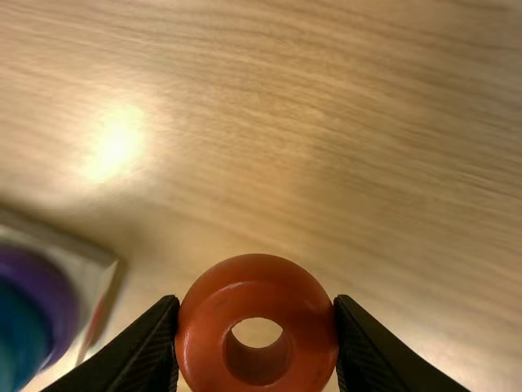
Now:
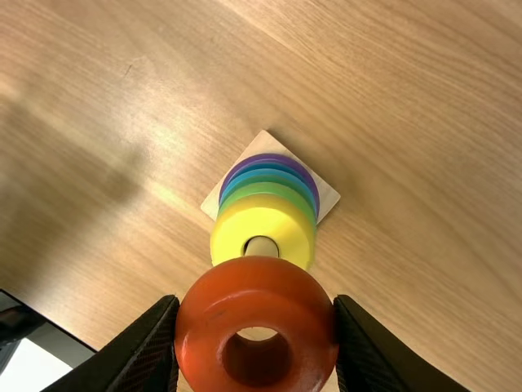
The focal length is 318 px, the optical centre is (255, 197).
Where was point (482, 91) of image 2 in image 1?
[262, 50]
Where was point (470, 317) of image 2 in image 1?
hidden
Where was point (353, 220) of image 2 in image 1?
[160, 281]
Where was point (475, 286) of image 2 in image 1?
hidden
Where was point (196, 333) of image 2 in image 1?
moved
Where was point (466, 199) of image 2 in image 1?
[303, 214]
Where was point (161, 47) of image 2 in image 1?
out of view
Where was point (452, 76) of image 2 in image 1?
[207, 40]
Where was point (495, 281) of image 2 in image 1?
[383, 308]
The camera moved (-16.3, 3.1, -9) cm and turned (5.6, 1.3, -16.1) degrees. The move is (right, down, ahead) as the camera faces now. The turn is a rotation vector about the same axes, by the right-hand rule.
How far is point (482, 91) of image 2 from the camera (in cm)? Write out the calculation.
Same point in image 1: (262, 50)
Lens distortion: small
Without the rotation = (262, 50) rotated by (-5.6, -1.3, 16.1) degrees = (289, 92)
Parallax in x = 289 - 482 = -193 px
Pixels from centre = 289 - 255 = 34 px
Depth = (focal length × move right - pixels from centre × move ahead) / parallax = (318 × (-16.3) - 34 × (-9)) / (-193) = (-5183.4 - (-306)) / (-193) = -4877.4 / (-193) = 25.3 cm
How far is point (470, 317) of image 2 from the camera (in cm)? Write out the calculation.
Same point in image 1: hidden, so can't triangulate
Depth by eye ≈ 28.6 cm
